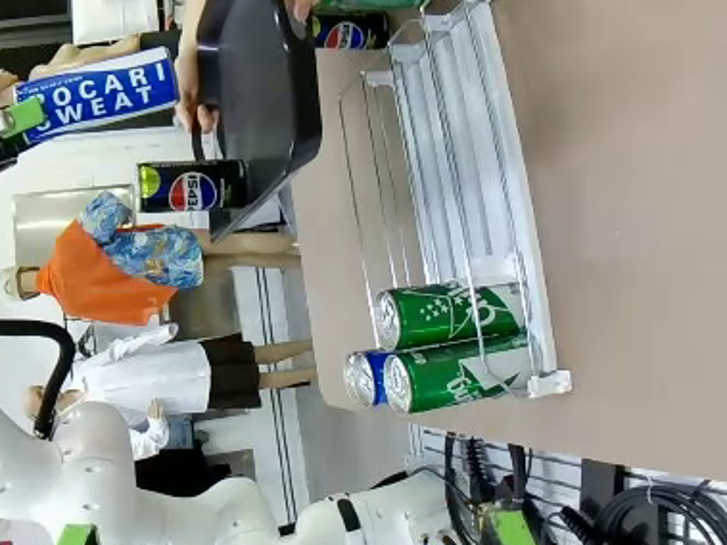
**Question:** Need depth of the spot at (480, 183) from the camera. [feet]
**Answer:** 2.2 ft.

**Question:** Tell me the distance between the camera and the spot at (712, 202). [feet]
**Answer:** 1.4 ft.

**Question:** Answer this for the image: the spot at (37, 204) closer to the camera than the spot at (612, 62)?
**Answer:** No.

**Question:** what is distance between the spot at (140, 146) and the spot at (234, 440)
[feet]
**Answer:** 6.9 ft.

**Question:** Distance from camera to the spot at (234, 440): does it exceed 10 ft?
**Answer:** Yes.

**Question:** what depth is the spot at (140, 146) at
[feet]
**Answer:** 14.8 ft.

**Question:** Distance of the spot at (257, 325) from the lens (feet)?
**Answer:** 15.5 ft.

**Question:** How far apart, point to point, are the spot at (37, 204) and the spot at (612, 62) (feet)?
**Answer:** 14.6 ft.

